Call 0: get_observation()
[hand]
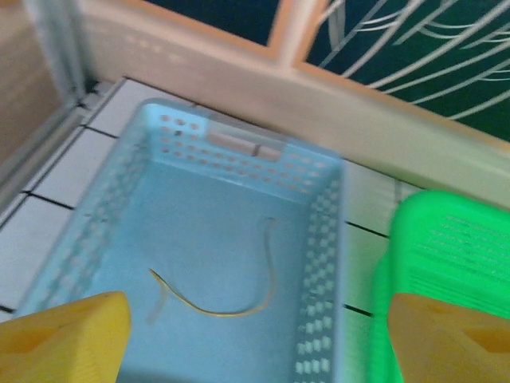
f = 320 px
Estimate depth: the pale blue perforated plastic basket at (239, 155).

333 millimeters

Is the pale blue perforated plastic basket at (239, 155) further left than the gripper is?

Yes

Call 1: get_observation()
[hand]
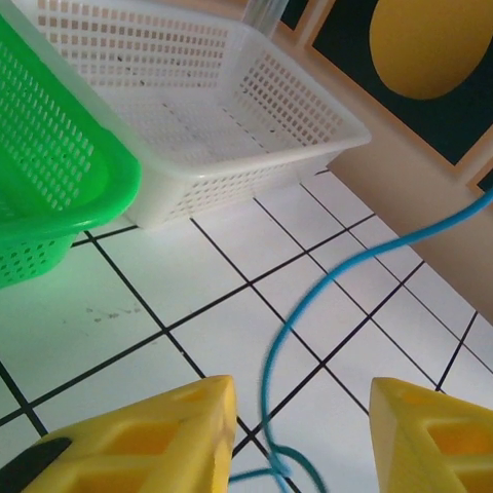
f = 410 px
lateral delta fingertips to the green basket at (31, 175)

Left by 212 millimeters

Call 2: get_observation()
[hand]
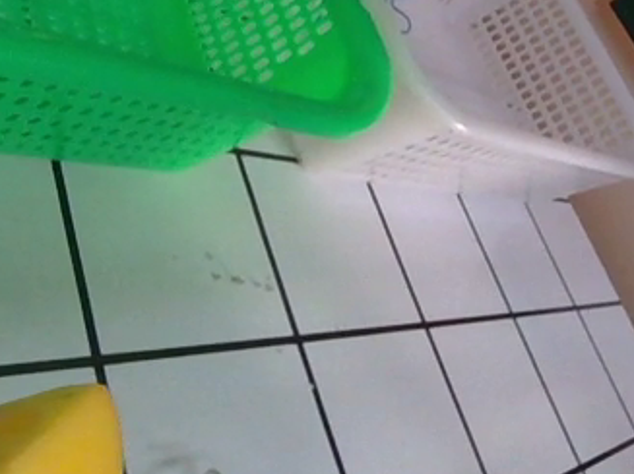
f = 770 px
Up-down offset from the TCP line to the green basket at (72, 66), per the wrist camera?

Up by 3 millimeters

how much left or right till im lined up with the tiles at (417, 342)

Right by 8 millimeters

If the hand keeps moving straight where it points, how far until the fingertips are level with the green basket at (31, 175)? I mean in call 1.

241 millimeters

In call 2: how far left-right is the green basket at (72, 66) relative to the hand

Left by 86 millimeters

